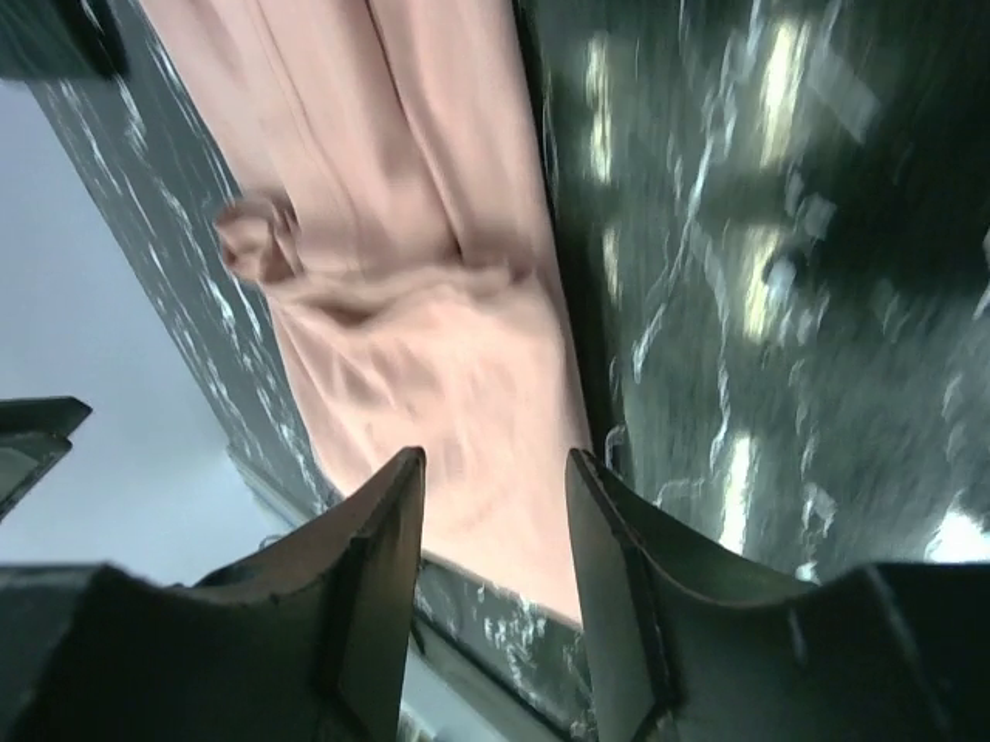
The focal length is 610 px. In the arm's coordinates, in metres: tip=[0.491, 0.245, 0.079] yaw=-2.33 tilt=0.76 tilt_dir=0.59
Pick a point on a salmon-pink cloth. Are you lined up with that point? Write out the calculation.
Salmon-pink cloth: at (368, 122)
Spot straight below the gripper: (645, 332)
Offset right in the picture ≈ -0.096 m
Offset up in the picture ≈ 0.048 m
Picture right, in the arm's axes = (cos(yaw), sin(yaw)) = (cos(-2.33), sin(-2.33)) = (-0.688, -0.725)
Picture up, in the arm's axes = (-sin(yaw), cos(yaw)) = (0.725, -0.688)
Move = offset right × picture right + offset up × picture up = -0.096 × (-0.688, -0.725) + 0.048 × (0.725, -0.688) = (0.101, 0.037) m
New position = tip + move = (0.491, 0.245) + (0.101, 0.037) = (0.592, 0.282) m
Distance to move = √(0.101² + 0.037²) = 0.108 m
Lined up (within 0.02 m)? 0.108 ≥ 0.02, so no
